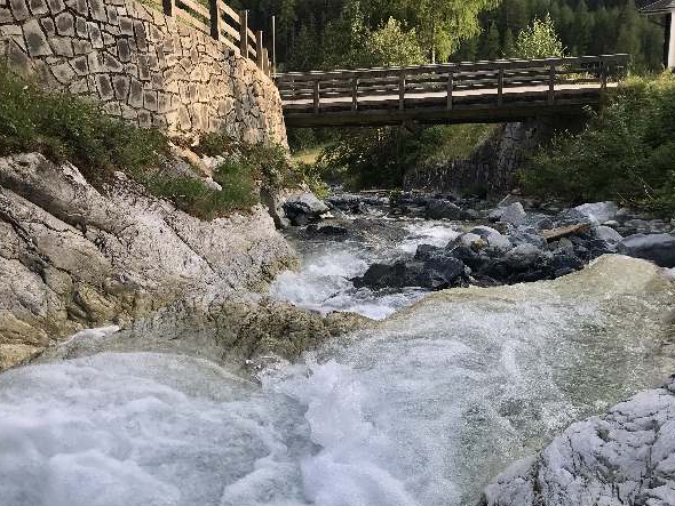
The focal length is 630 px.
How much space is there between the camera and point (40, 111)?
7744mm

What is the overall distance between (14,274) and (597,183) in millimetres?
14706

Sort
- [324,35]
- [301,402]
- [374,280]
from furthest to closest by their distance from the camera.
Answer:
[324,35], [374,280], [301,402]

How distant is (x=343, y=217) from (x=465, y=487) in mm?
13878

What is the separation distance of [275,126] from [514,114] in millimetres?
7983

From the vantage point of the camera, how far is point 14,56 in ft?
29.3

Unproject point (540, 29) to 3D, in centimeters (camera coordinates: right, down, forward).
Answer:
(1058, -1169, 3149)

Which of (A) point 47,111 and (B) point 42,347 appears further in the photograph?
(A) point 47,111

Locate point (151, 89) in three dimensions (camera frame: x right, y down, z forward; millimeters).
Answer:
(-3317, -2935, 11234)

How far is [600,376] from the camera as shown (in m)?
5.02

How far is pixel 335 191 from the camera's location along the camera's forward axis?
27.9 m

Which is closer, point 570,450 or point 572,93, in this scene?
point 570,450

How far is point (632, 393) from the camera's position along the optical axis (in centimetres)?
466

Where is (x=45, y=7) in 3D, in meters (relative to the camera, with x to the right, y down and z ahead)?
(-4.36, -3.68, 9.39)

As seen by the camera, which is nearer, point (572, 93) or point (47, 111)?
point (47, 111)

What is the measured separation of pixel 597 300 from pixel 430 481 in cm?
387

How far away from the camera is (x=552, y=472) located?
311cm

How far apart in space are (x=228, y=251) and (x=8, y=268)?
3495 millimetres

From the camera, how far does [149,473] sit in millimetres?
4097

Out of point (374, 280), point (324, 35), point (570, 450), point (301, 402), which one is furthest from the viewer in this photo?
point (324, 35)

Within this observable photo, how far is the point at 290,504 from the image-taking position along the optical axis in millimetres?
3888

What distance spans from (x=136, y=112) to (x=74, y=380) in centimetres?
680

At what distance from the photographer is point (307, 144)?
44218 millimetres
